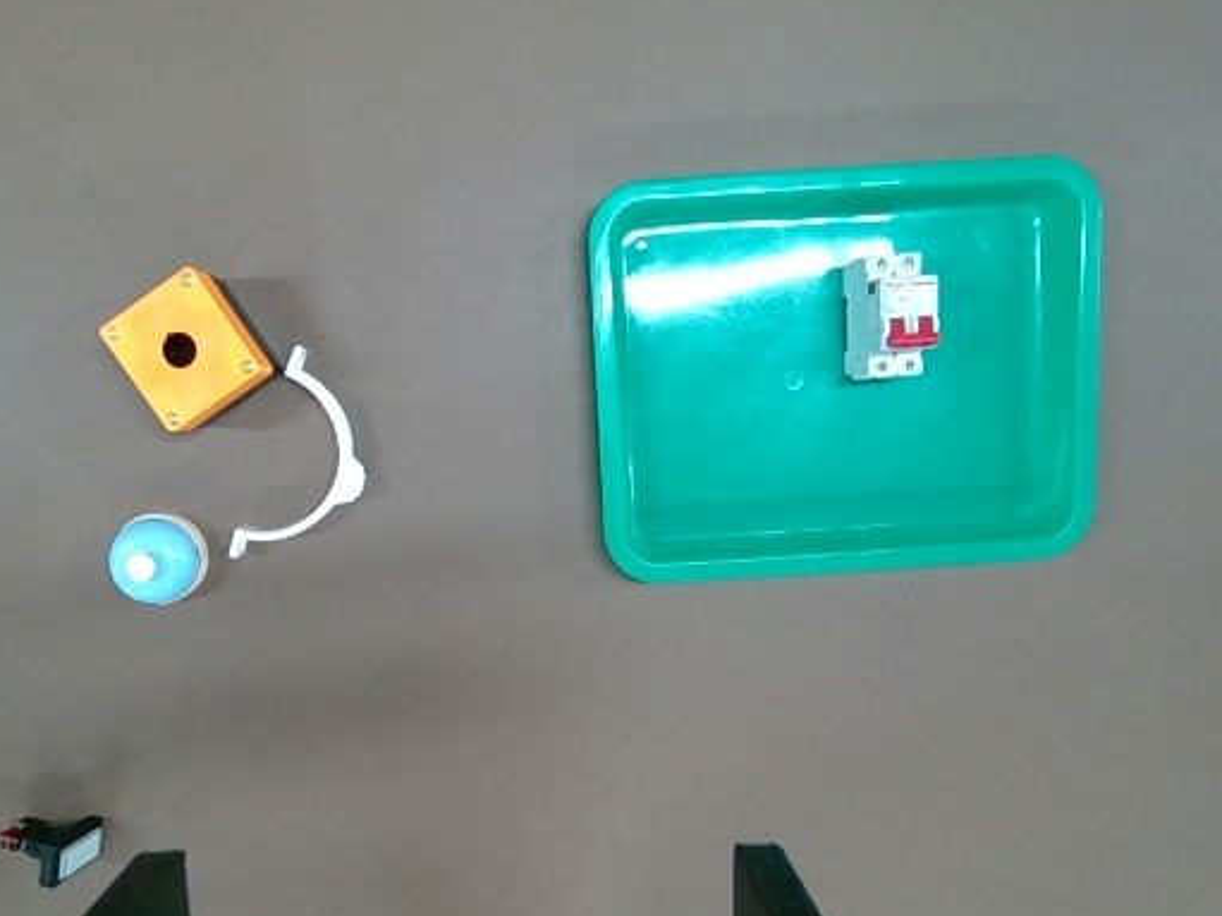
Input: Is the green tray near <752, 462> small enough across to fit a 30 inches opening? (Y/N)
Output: Y
